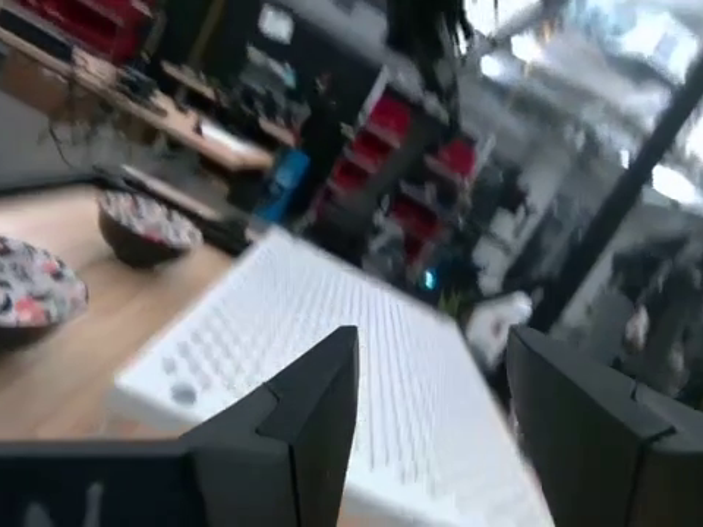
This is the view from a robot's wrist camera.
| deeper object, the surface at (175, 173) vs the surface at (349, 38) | the surface at (349, 38) |
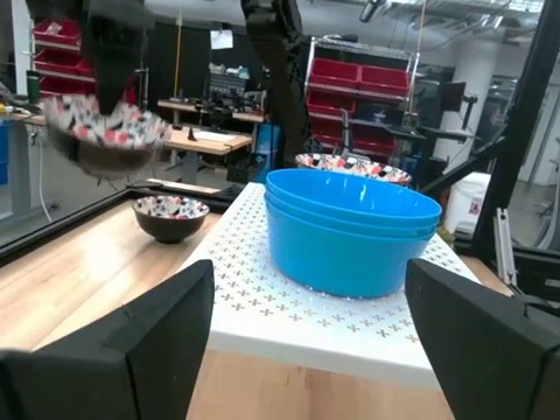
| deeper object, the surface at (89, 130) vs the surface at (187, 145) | the surface at (187, 145) |
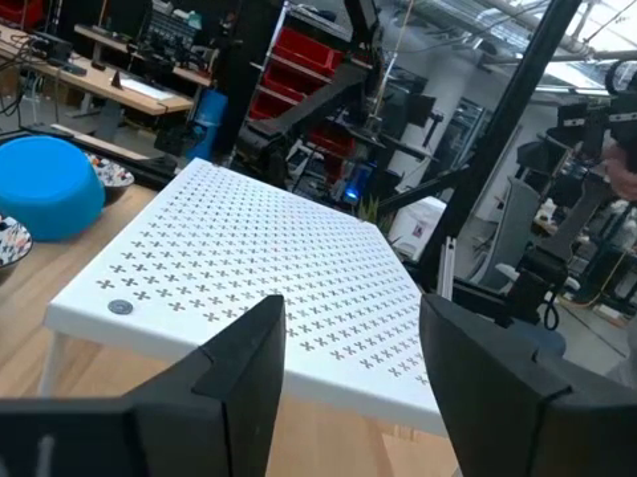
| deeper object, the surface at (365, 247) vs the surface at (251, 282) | the surface at (365, 247) |
